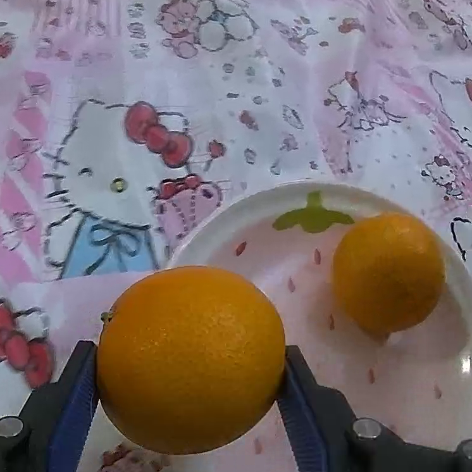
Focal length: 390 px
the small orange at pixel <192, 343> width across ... 2.0 inches
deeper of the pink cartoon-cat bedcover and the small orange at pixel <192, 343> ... the pink cartoon-cat bedcover
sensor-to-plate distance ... 7.3 inches
